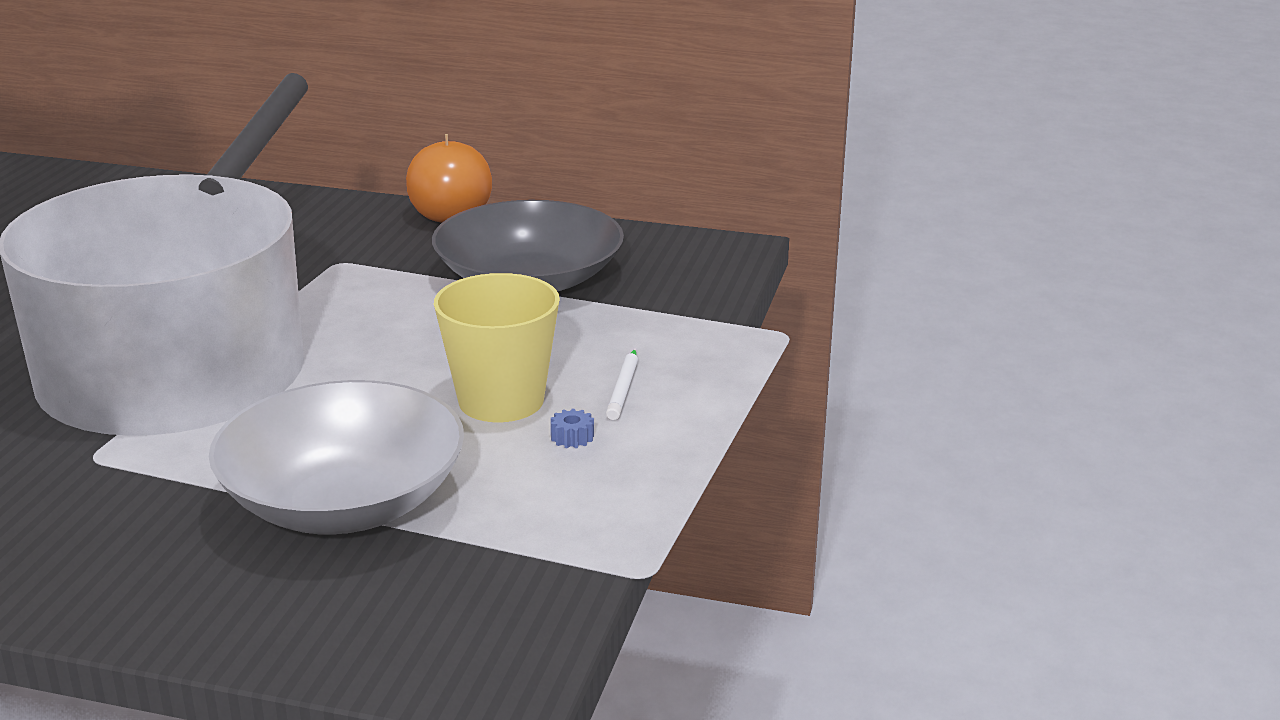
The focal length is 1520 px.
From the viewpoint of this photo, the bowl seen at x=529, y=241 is 1.32 m away.
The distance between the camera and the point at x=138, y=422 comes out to 1.05 m.
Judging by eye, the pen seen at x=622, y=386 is 1.10 m from the camera.
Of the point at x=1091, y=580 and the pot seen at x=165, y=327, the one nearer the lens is the pot seen at x=165, y=327.
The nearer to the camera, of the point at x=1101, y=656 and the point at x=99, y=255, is the point at x=99, y=255.
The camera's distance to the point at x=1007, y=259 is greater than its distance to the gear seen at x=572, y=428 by 1.78 m.
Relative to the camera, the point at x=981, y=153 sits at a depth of 3.31 m.
